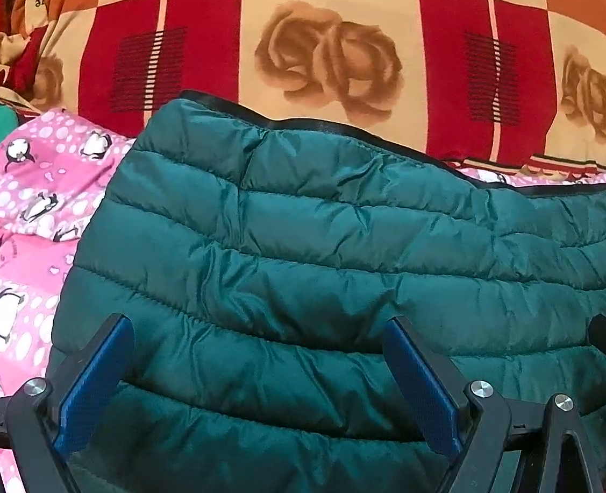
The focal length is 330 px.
distance from camera to the point at (x=97, y=436): 9.7 cm
dist the dark green quilted puffer jacket near (x=349, y=269) to the point at (x=195, y=374): 8.5 cm
the dark green quilted puffer jacket near (x=349, y=269) depth: 16.0 cm
lens-to-point at (x=185, y=431) distance: 10.6 cm
the point at (x=225, y=346) depth: 13.2 cm
the point at (x=368, y=305) observed depth: 14.8 cm
